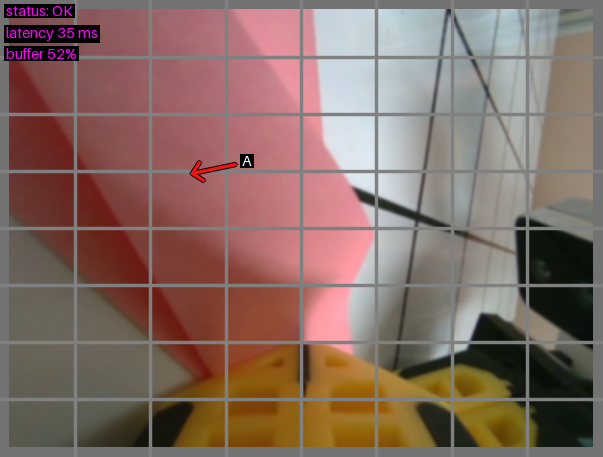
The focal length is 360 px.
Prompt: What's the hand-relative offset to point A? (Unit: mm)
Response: Left 22 millimeters / up 51 millimeters / back 3 millimeters.

